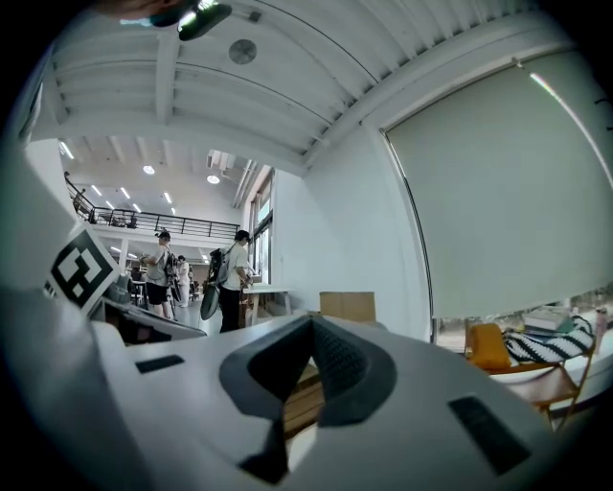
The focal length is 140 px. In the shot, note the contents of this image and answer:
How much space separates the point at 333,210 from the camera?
4.870ft

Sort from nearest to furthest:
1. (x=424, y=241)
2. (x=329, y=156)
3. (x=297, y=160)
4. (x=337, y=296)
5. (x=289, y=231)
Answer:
(x=424, y=241), (x=337, y=296), (x=329, y=156), (x=297, y=160), (x=289, y=231)

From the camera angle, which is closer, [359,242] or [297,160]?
[359,242]

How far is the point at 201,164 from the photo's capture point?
3.95m

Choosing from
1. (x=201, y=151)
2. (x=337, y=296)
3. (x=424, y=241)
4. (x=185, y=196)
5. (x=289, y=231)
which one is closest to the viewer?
(x=424, y=241)

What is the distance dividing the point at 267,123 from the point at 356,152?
111.3 centimetres

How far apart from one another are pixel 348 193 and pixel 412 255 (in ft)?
2.72

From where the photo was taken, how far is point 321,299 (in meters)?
1.43

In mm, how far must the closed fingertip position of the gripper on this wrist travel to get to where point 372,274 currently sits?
1086

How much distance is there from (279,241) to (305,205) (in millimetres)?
893

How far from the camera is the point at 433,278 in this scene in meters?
0.87

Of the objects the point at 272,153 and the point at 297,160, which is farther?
the point at 297,160

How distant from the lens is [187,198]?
14.291 ft

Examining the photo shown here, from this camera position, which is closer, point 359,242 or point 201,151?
point 359,242

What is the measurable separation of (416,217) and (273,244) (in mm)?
2345

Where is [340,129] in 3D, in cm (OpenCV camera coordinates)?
(30.8, -132.6, 137.1)

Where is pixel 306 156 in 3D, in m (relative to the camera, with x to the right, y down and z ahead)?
(-0.089, -1.276, 1.862)

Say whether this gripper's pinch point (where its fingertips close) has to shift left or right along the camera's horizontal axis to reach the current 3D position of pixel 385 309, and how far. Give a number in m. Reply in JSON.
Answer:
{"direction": "right", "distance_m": 0.533}

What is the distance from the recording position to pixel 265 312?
171.6 cm

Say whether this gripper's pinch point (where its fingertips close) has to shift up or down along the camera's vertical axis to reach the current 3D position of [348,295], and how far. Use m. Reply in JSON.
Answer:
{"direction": "down", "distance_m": 0.373}

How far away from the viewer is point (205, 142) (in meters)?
1.20

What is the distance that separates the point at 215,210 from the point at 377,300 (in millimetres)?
6251

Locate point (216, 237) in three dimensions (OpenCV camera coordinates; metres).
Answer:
(-3.946, -0.388, 5.299)

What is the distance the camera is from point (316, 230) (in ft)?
5.53

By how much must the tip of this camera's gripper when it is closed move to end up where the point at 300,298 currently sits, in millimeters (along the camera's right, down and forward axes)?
(-162, 621, 1712)

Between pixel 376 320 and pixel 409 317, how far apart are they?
0.26 m

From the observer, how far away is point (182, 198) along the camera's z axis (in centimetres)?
424.6
